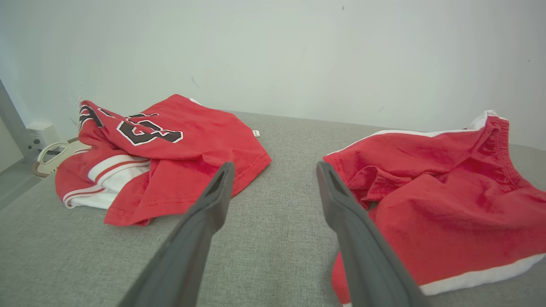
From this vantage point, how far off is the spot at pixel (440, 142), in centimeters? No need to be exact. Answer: 24 cm
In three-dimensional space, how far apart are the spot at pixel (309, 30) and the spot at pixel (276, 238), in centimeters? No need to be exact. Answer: 51 cm
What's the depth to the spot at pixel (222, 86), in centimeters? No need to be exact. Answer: 59 cm
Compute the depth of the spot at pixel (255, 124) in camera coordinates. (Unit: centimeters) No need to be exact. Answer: 38 cm
